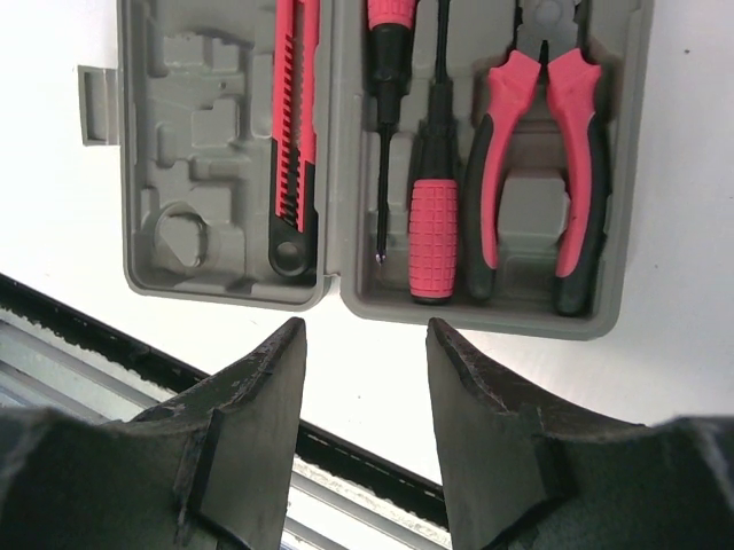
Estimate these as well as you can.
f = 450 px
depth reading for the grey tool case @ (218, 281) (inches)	9.7
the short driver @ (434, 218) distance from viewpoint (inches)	7.9
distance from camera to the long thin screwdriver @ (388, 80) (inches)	8.0
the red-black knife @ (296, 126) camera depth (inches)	8.8
